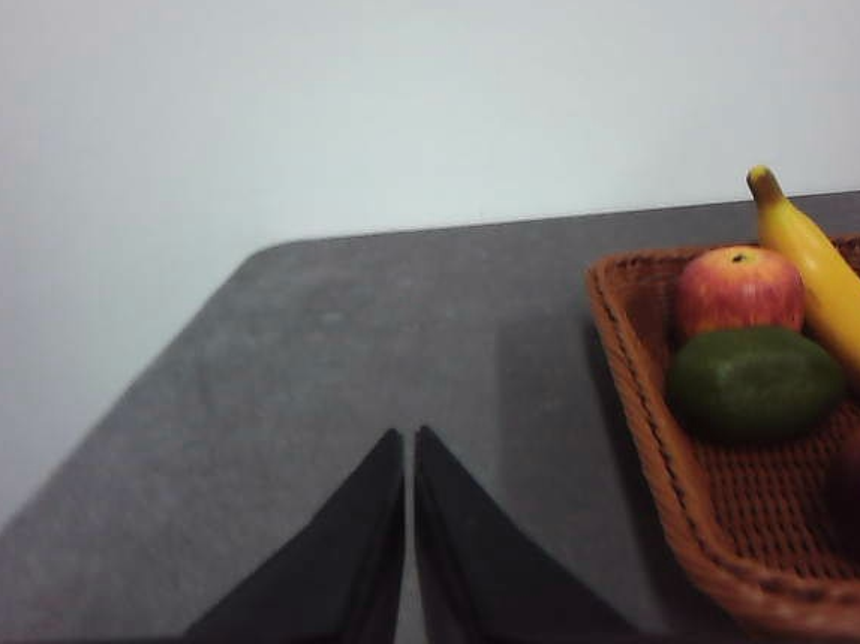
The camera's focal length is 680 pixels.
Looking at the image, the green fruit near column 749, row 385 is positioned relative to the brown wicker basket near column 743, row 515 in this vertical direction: up.
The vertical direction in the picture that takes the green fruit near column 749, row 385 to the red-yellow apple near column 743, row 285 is up.
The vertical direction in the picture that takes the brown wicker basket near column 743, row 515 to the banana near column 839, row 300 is up.
